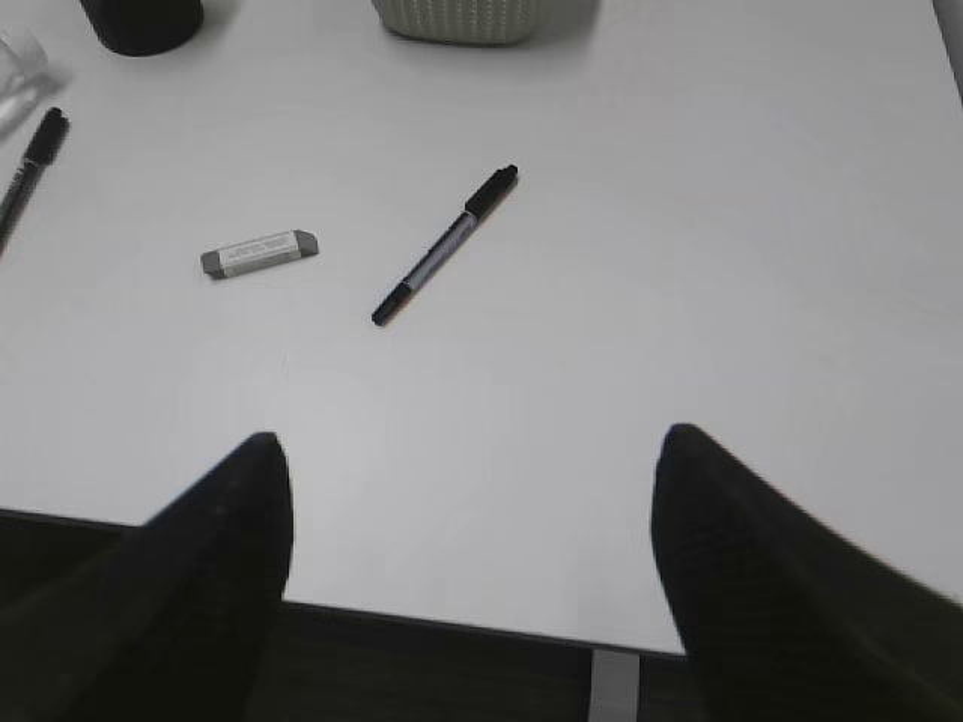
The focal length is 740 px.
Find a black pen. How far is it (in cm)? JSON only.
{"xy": [41, 151], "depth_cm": 47.0}
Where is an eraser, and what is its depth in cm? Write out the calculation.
Location: (229, 262)
Endpoints: (204, 268), (314, 239)
Apparent size = sqrt((314 - 204)**2 + (268 - 239)**2) = 114 px
True size ~ 6.3 cm
Distance = focal length * true size / apparent size = 740 * 6.3 / 114 = 40.9 cm
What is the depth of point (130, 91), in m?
0.510
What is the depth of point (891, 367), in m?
0.394
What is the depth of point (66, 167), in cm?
47.4
